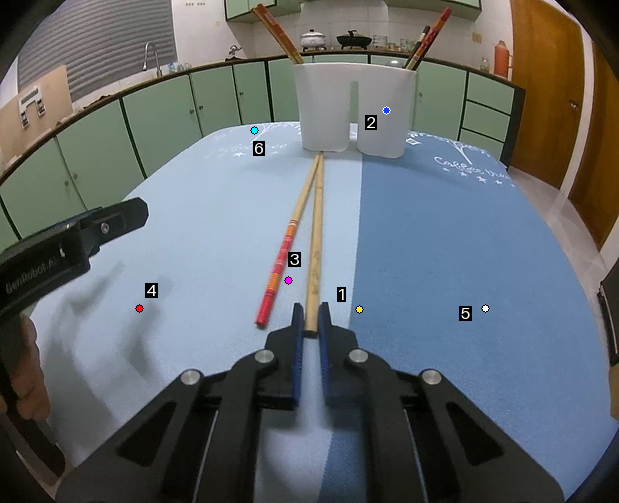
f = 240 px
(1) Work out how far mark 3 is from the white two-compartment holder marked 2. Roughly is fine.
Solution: roughly 0.23 metres
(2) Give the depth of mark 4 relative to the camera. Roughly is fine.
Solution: About 0.13 metres from the camera.
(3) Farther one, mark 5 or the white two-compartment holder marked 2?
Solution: The white two-compartment holder marked 2 lies farther out.
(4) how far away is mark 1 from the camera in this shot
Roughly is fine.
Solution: Depth: 0.13 metres.
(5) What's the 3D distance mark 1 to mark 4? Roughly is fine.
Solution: It's about 0.15 metres.
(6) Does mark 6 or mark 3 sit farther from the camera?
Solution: Mark 6, I'd say.
